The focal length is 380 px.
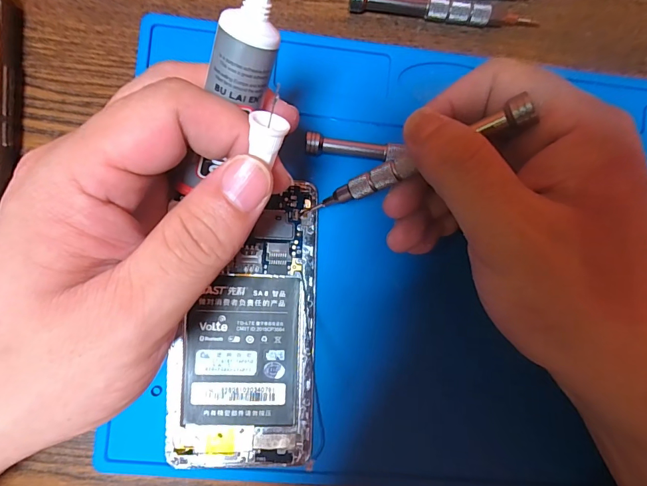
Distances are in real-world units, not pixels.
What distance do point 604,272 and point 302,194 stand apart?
0.416ft

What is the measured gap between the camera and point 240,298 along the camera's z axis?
0.189 metres

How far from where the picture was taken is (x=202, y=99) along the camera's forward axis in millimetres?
114

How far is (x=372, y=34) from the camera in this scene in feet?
0.686

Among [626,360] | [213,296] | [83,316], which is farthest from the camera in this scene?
[213,296]

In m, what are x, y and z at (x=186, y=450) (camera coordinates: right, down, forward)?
(-0.067, 0.102, 0.184)

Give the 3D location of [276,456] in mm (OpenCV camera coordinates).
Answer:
(-24, 107, 189)

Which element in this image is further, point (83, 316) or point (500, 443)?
point (500, 443)

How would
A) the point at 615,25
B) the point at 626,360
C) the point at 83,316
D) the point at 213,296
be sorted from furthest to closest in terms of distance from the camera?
the point at 615,25
the point at 213,296
the point at 626,360
the point at 83,316

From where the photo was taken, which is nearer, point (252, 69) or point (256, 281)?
point (252, 69)

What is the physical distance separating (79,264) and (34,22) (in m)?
0.166

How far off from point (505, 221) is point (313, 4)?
0.159 meters

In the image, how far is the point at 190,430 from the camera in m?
0.185

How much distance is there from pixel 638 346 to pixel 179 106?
0.522ft

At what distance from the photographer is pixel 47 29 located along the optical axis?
192 mm

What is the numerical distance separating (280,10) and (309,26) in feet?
0.056

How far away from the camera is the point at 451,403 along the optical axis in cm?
20.2

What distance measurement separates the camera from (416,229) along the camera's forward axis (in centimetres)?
17.2

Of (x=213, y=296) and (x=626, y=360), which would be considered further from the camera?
(x=213, y=296)

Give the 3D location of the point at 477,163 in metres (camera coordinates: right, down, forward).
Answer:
(0.049, -0.025, 0.125)

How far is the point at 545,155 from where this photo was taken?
133mm

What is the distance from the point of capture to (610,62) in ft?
0.726
